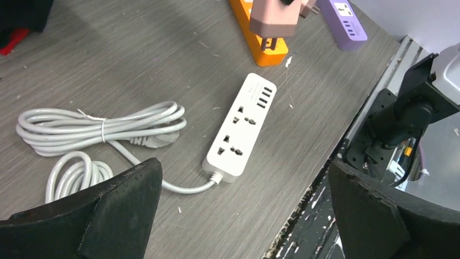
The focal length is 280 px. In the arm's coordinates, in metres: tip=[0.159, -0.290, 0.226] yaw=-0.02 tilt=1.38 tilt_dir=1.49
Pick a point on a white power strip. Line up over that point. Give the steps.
White power strip: pixel (225, 162)
Going straight down, the gripper lands at: (188, 228)
Offset right in the picture ≈ 0.033 m
Offset up in the picture ≈ 0.074 m
Picture right, in the arm's axes = (cos(yaw), sin(yaw)) = (cos(-0.02), sin(-0.02)) = (1.000, -0.020)
Picture up, in the arm's axes = (-sin(yaw), cos(yaw)) = (0.020, 1.000)
Move = offset right × picture right + offset up × picture up = 0.033 × (1.000, -0.020) + 0.074 × (0.020, 1.000) = (0.034, 0.073) m
Target = tip + move = (0.159, -0.290) + (0.034, 0.073) = (0.193, -0.217) m
Distance to move = √(0.034² + 0.073²) = 0.081 m
Lined up already (within 0.02 m)? 0.081 ≥ 0.02, so no
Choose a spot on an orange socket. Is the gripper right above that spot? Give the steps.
Orange socket: pixel (268, 57)
Going straight down, the gripper lands at: (188, 228)
Offset right in the picture ≈ 0.096 m
Offset up in the picture ≈ 0.262 m
Picture right, in the arm's axes = (cos(yaw), sin(yaw)) = (cos(-0.02), sin(-0.02)) = (1.000, -0.020)
Picture up, in the arm's axes = (-sin(yaw), cos(yaw)) = (0.020, 1.000)
Move = offset right × picture right + offset up × picture up = 0.096 × (1.000, -0.020) + 0.262 × (0.020, 1.000) = (0.101, 0.260) m
Target = tip + move = (0.159, -0.290) + (0.101, 0.260) = (0.260, -0.030) m
Distance to move = √(0.101² + 0.260²) = 0.279 m
Lined up (within 0.02 m)? 0.279 ≥ 0.02, so no
